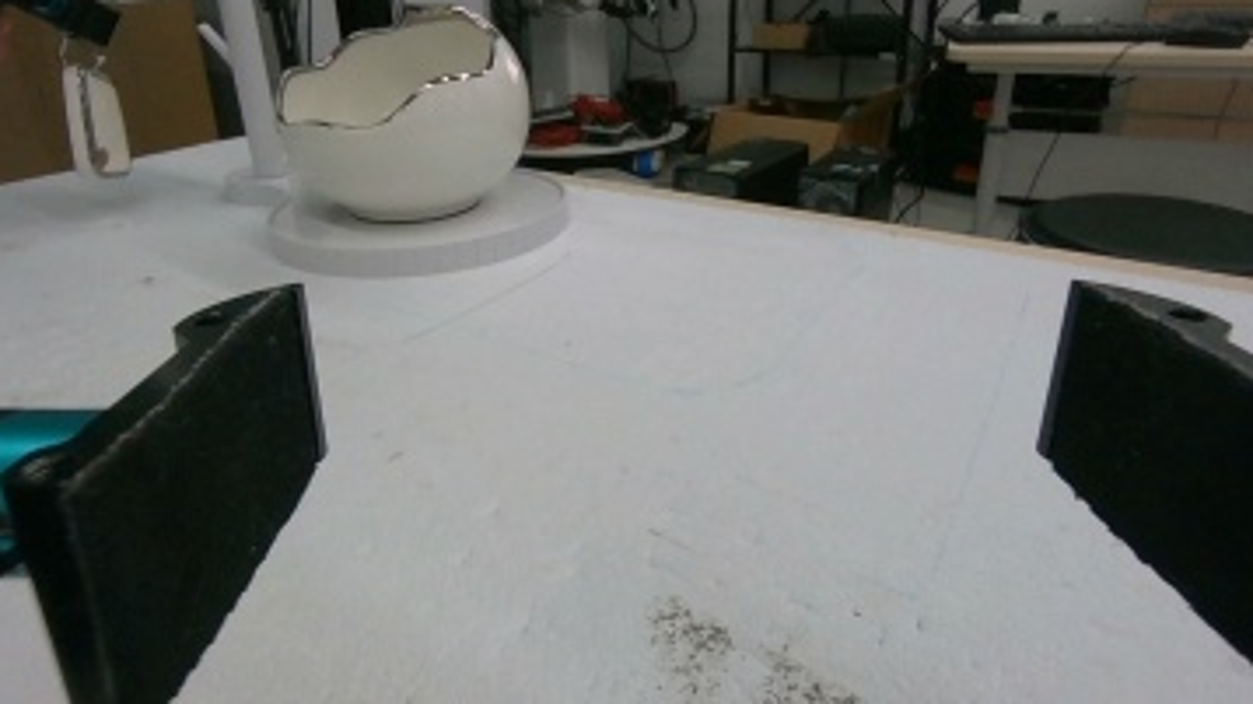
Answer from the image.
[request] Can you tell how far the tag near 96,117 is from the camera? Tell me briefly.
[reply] 43.5 cm or so.
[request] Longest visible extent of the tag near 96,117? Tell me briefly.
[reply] It's 6.4 cm long.
